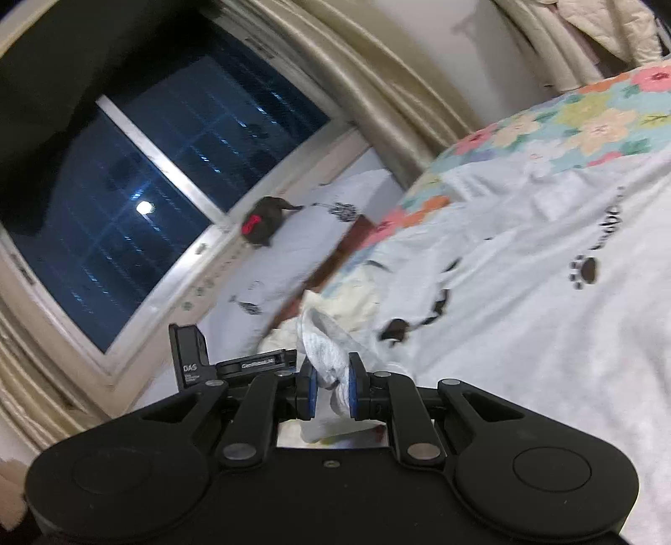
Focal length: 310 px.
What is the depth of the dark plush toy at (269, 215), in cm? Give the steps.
Actual size: about 16.1 cm
Opposite edges: (248, 241), (284, 199)
Size in pixels = sqrt((284 - 248)^2 + (241 - 199)^2) = 55 px
Distance = focal length * actual size / size in pixels = 310 * 16.1 / 55 = 90.7 cm
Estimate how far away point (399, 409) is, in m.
0.075
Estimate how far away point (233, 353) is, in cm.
71.2
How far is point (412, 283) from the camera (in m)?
0.452
